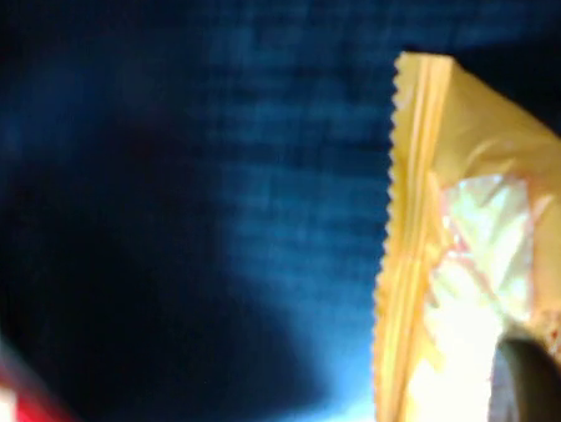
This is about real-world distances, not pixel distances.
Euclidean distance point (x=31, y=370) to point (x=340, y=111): 10 cm
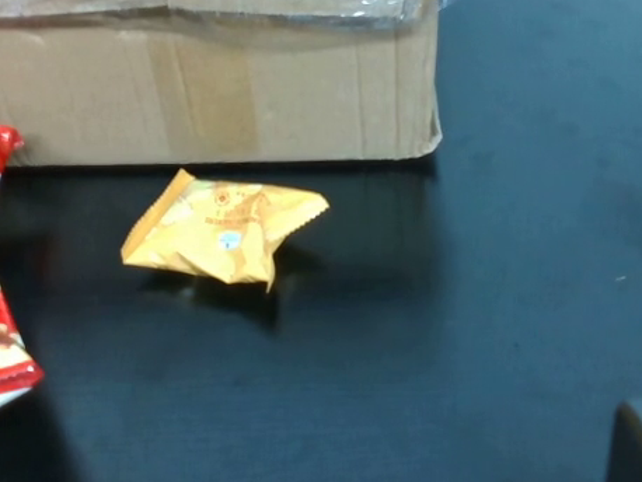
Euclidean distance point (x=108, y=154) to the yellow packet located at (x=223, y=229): 11 cm
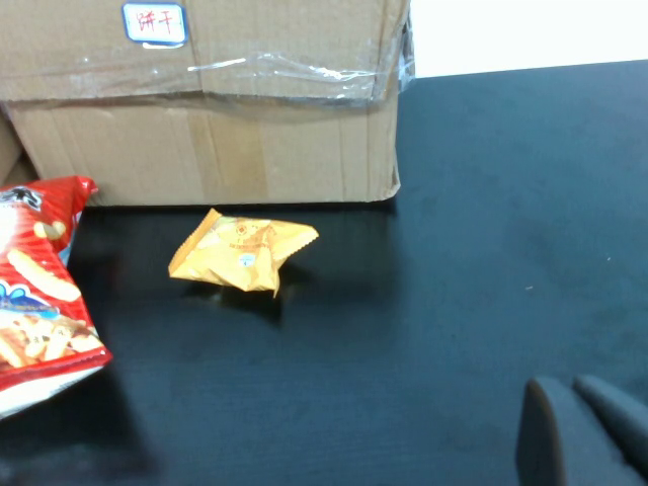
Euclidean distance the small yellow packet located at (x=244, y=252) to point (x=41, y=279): 13 cm
